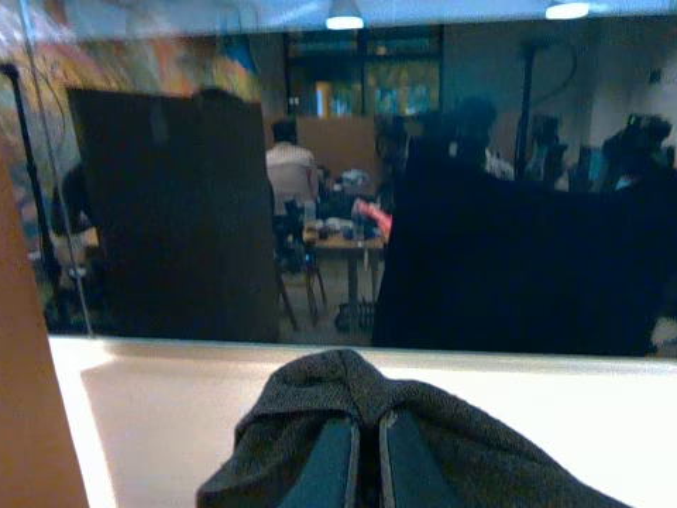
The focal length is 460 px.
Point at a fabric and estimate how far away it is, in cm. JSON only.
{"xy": [532, 267], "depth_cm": 61.9}
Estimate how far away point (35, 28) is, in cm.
62.2
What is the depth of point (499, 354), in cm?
65.0
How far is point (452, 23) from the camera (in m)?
0.555
